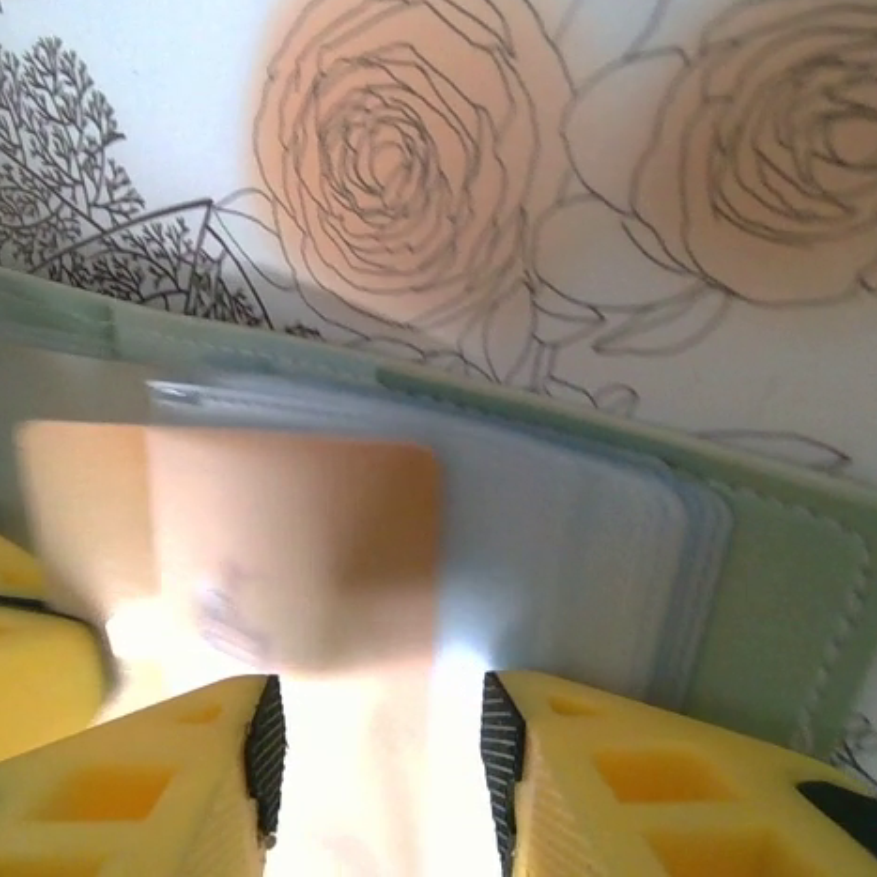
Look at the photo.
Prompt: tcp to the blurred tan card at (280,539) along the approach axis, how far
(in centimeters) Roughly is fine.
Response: The blurred tan card at (280,539) is 1 cm ahead.

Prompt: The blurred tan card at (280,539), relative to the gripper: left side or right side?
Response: Left, as far as I can tell.

